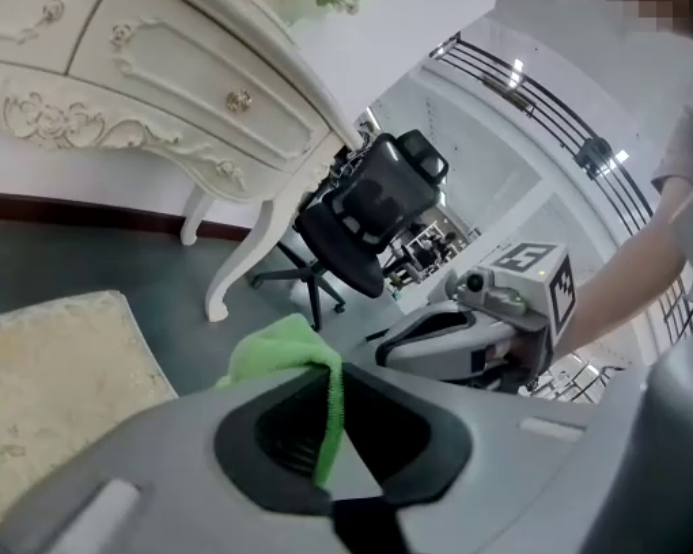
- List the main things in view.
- Green cloth, grippers, carved cream table, black office chair, cream cushioned seat or stool, person's arm, railing
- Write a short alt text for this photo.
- A gripper holds a green cloth near an ornate cream table and a black office chair.
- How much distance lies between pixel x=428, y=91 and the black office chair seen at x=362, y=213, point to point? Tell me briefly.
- 315.1 centimetres
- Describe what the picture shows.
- A tilted wide-angle view shows a gripper pinching a green cloth, with a person's arm and a second gripper bearing black and white markers to the right, and a carved cream table and a black office chair behind.
